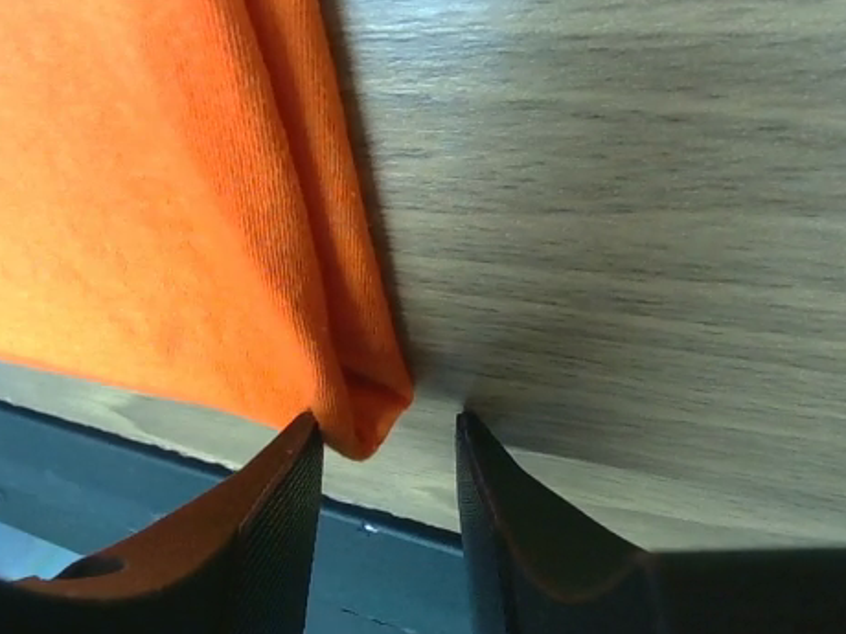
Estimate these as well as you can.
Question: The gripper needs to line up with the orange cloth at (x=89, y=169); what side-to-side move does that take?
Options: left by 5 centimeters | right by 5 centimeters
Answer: left by 5 centimeters

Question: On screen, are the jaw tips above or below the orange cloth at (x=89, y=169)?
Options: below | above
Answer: below

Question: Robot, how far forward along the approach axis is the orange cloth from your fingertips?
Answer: 3 centimeters

